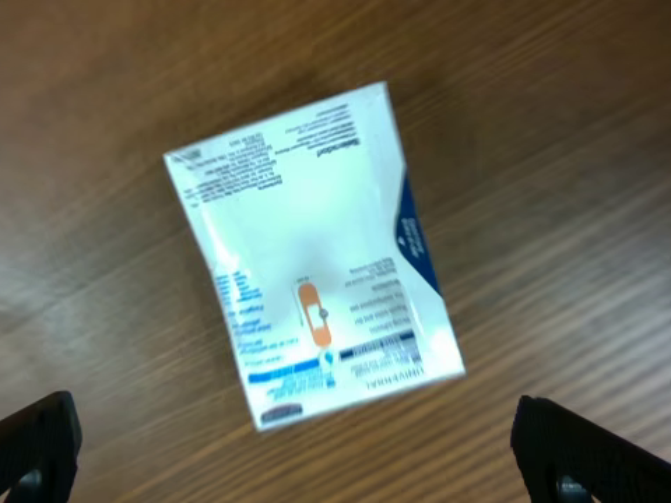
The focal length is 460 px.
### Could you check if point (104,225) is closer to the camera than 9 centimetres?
No.

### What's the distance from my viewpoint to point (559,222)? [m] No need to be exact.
0.20 metres.

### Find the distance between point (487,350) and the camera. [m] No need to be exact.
0.20 metres.

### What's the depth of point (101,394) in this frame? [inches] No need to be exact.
8 inches.

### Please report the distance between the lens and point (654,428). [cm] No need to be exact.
21 centimetres.

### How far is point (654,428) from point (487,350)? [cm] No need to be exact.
8 centimetres.

